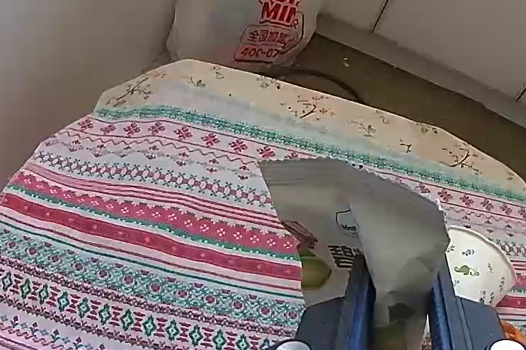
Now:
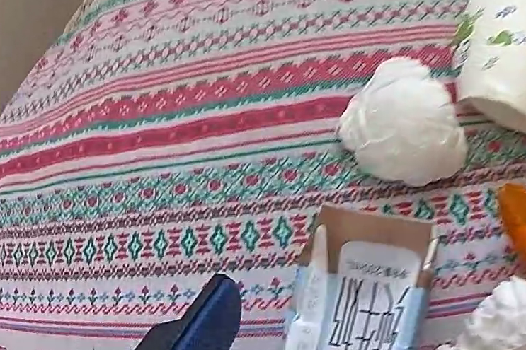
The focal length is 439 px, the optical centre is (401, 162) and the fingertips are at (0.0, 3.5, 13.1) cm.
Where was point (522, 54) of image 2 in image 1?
[472, 282]
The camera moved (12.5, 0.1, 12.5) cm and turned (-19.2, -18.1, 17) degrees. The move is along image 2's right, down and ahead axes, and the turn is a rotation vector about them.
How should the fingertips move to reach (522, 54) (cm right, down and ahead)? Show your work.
Match in image 1: (472, 282)
Lens distortion: small
Corrected for the turn = (472, 282) rotated by (19.2, 18.1, -17) degrees = (636, 88)
Shift in x = 636 - 522 = 114 px
Pixels from centre = 636 - 401 = 235 px
Depth = (focal length × move right - pixels from centre × move ahead) / shift = (439 × 12.5 - 235 × 12.5) / 114 = (5487.5 - 2937.5) / 114 = 2550 / 114 = 22.4 cm
Right of the camera ≈ 6.5 cm
Down from the camera ≈ -5.8 cm
From the fingertips = (right, down, depth) - fingertips = (6.5, -5.8, 22.4) - (0.0, 3.5, 13.1) = (6.5, -9.3, 9.3) cm
Between the fingers? no
